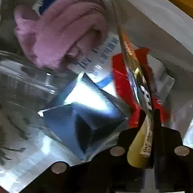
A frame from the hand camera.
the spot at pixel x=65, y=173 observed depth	7.1cm.
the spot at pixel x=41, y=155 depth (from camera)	19.5cm.
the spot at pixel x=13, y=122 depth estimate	21.0cm.
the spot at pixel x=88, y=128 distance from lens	15.7cm.
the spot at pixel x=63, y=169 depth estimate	7.3cm.
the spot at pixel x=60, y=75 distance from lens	19.0cm.
